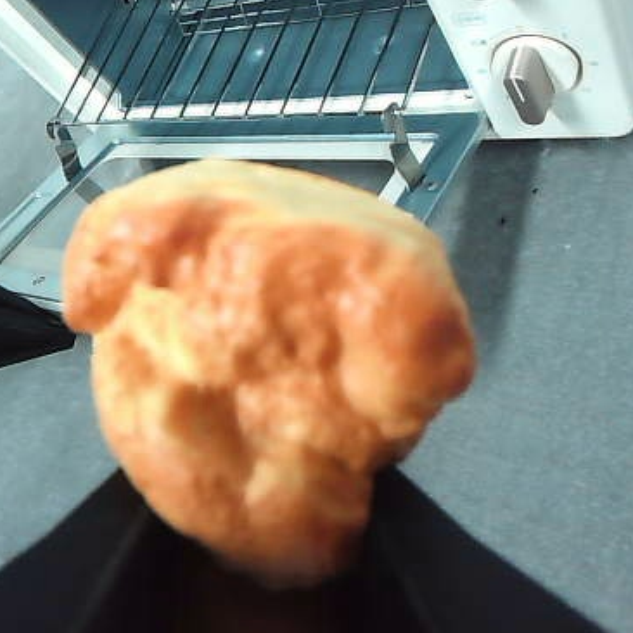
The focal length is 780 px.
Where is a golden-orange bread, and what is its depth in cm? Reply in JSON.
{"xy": [265, 365], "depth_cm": 8.2}
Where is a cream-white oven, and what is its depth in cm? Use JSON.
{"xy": [628, 0], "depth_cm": 31.2}
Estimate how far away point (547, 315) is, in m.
0.355
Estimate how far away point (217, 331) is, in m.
0.081
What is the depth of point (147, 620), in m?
0.093
